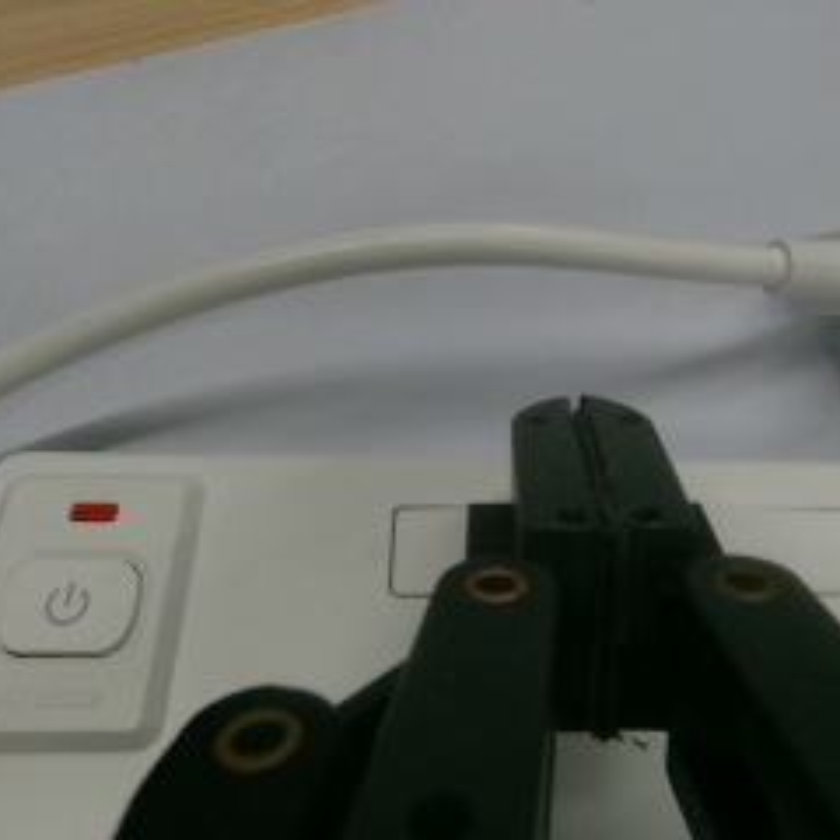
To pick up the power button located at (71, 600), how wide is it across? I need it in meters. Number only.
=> 0.018
